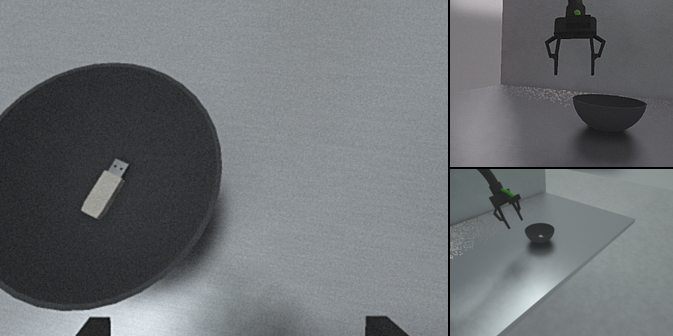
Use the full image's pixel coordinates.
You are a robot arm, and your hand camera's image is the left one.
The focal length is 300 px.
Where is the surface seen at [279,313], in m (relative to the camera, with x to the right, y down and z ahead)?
(0.035, 0.093, 0.197)

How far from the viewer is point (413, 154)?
237mm

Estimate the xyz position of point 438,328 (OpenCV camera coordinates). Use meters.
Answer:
(0.132, 0.098, 0.194)

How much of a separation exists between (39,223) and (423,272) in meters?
0.259

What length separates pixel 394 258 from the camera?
0.209 m

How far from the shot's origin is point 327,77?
26.4 cm

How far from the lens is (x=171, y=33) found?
285 mm

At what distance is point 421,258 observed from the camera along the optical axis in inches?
8.22

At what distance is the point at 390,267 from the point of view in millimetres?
207

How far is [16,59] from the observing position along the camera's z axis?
27.6cm

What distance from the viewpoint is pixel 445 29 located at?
281mm

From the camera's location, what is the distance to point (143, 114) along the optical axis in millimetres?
225

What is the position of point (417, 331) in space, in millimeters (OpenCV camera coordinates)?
(118, 100, 193)
